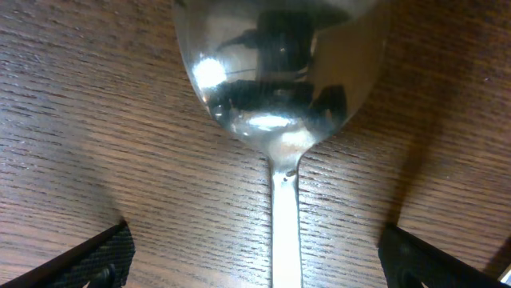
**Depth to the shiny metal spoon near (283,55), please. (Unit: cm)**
5.7 cm

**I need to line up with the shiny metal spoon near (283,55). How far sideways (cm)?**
0.7 cm to the right

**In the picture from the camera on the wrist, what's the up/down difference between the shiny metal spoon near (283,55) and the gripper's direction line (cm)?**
6.5 cm up

